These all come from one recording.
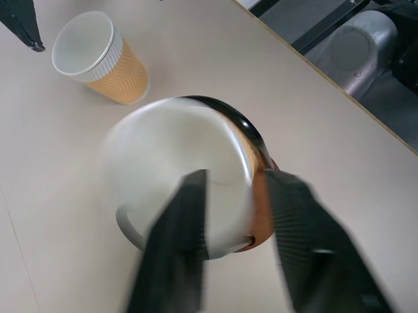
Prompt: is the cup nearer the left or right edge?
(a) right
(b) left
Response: (b) left

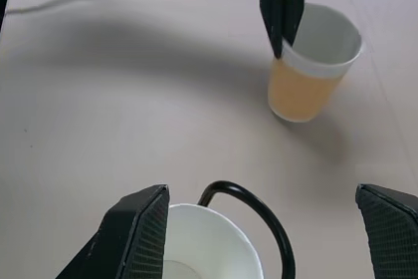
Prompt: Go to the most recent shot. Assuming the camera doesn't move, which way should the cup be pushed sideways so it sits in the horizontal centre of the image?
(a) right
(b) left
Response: (b) left

